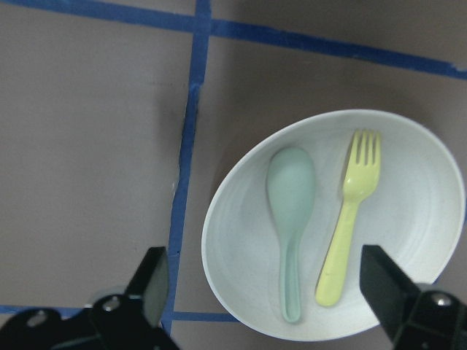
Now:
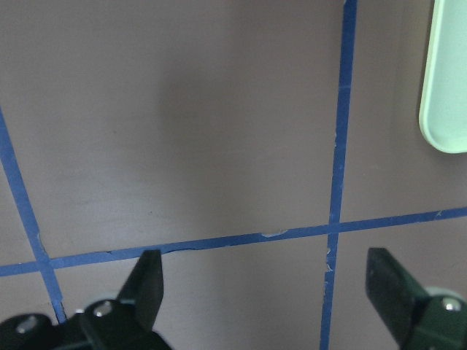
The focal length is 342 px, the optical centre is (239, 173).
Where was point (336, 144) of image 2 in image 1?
out of view
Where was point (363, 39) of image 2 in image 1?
out of view
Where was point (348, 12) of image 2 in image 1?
out of view
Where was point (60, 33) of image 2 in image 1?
out of view
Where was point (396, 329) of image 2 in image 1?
on the gripper
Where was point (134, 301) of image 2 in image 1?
on the gripper
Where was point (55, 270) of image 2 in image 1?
[213, 36]
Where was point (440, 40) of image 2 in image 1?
out of view
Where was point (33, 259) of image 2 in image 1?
[195, 9]
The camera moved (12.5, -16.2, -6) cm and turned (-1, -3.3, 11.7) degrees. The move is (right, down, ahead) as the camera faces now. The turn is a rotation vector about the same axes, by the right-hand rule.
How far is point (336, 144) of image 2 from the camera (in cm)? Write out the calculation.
Match in image 1: out of view, so can't triangulate
Estimated depth ≈ 26.6 cm
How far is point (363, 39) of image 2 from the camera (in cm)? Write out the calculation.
Match in image 1: out of view, so can't triangulate
Estimated depth ≈ 23.8 cm
